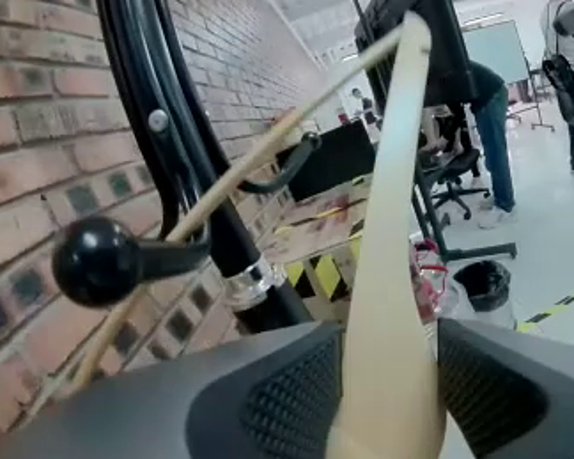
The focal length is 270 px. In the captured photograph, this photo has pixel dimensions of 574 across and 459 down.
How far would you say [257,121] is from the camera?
1117 mm

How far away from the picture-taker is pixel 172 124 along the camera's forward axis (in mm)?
159

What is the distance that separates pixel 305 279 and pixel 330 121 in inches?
58.49

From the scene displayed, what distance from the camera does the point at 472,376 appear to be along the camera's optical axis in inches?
3.04

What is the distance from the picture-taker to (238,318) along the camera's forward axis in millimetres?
207

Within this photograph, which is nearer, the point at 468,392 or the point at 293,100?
the point at 468,392

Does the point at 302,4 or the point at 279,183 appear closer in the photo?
the point at 279,183

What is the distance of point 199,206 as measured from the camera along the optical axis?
6.44 inches

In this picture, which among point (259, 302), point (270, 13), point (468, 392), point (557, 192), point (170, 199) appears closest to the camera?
point (468, 392)

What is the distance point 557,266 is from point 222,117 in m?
1.67

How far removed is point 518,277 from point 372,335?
1.49 metres

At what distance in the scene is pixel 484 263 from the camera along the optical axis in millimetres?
930

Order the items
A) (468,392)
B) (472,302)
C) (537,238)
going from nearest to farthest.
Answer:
(468,392) → (472,302) → (537,238)

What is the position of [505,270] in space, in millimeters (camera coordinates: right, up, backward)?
(841, -198, -824)

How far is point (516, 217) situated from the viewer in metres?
1.42

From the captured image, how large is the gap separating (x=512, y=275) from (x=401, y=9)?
147.2 cm

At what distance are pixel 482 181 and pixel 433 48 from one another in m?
1.76

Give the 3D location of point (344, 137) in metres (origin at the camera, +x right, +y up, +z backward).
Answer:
(0.225, 0.384, -1.055)

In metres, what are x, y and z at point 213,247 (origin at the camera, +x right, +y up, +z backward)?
(-0.050, -0.012, -0.192)

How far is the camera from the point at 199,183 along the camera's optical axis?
0.569ft

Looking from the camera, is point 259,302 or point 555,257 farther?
point 555,257

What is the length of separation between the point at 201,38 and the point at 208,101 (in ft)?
0.89

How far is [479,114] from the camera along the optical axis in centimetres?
132.1
